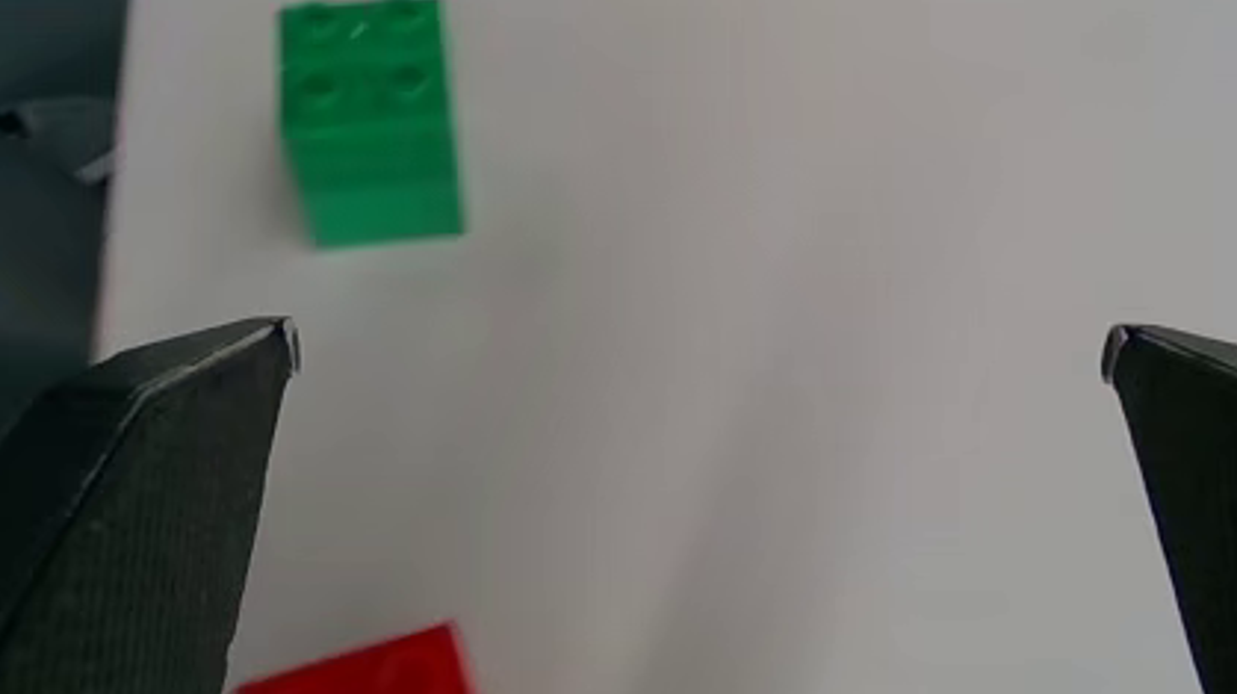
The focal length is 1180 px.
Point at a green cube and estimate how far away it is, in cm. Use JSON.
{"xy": [367, 134], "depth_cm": 20.7}
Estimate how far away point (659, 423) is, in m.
0.218
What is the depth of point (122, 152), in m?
0.243
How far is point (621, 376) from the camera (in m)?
0.223
